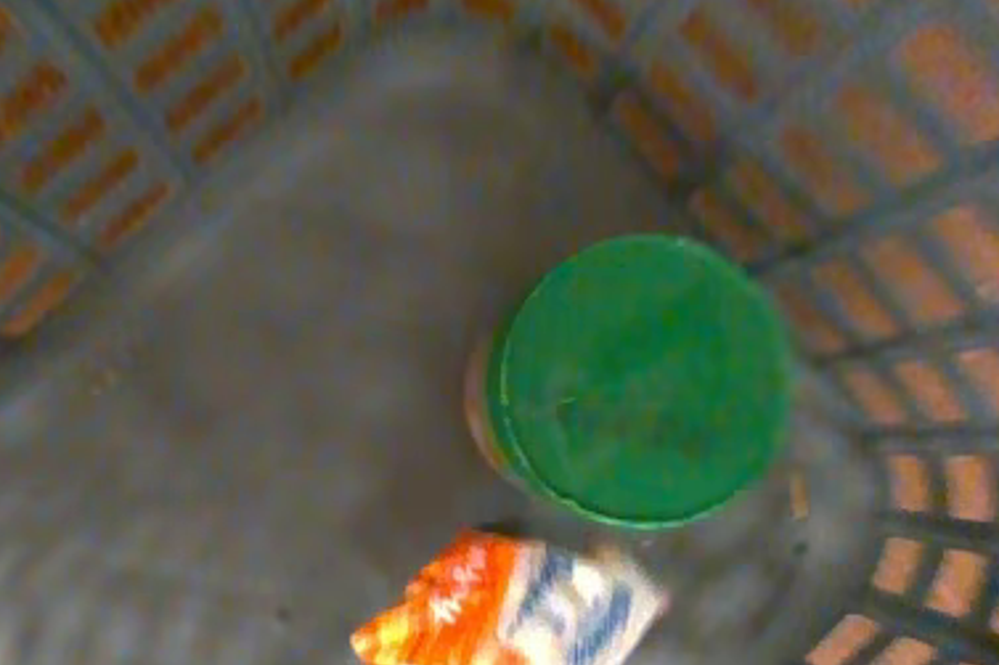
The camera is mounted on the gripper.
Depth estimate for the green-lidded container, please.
187 millimeters
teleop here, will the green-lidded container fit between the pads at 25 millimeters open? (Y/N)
N
